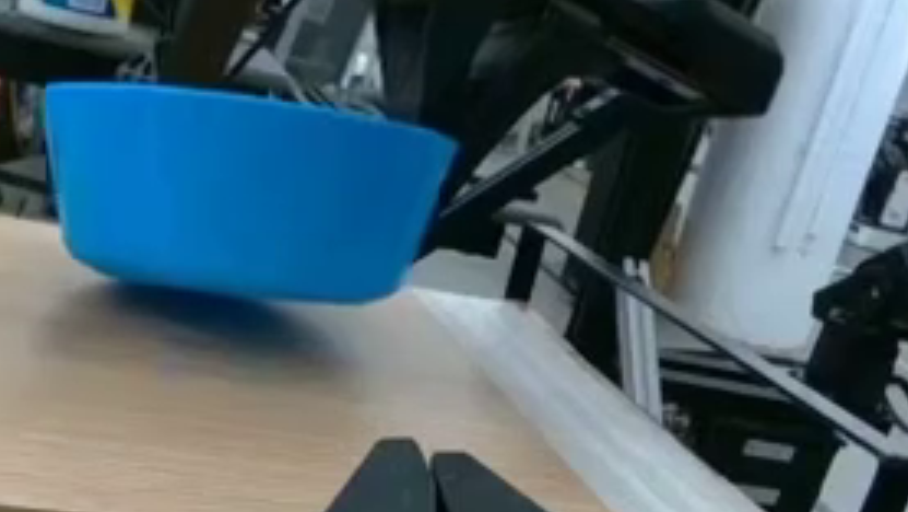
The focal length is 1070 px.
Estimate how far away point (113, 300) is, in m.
0.308
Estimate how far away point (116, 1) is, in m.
0.919
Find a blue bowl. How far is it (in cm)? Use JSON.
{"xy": [247, 195], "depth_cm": 26.1}
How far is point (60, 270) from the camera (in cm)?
32.2
